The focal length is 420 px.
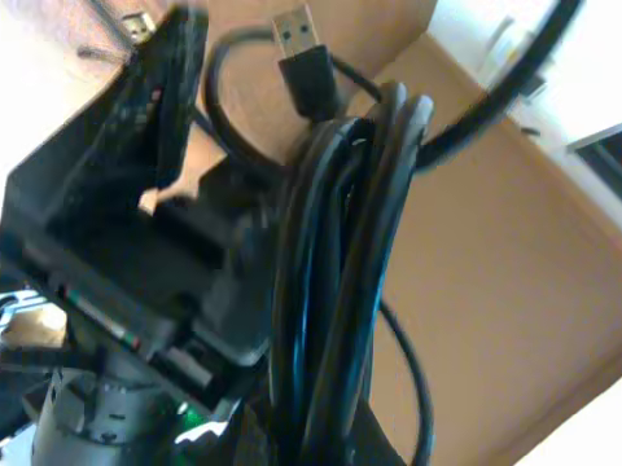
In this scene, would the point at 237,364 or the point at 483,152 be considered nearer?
the point at 237,364

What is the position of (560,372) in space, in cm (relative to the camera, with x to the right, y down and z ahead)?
(54.2, 30.3, 90.2)

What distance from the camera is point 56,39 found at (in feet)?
0.923

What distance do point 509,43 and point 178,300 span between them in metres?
0.764

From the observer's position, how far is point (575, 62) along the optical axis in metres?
0.617

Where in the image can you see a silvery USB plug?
(297, 45)

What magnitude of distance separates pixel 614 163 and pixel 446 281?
1.276ft

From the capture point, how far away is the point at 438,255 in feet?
3.046

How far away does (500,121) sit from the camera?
90.8 cm

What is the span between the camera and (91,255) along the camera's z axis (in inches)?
5.40

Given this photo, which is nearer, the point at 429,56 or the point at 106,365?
the point at 106,365

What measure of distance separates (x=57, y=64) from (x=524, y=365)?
0.979 metres

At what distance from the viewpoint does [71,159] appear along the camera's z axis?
0.132 meters

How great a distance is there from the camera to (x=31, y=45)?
10.72 inches

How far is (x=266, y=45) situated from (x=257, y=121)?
16.7 centimetres

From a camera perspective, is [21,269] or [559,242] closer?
[21,269]

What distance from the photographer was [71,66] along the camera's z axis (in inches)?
12.17

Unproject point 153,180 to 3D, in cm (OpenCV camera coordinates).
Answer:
(-6.4, -2.1, 17.1)
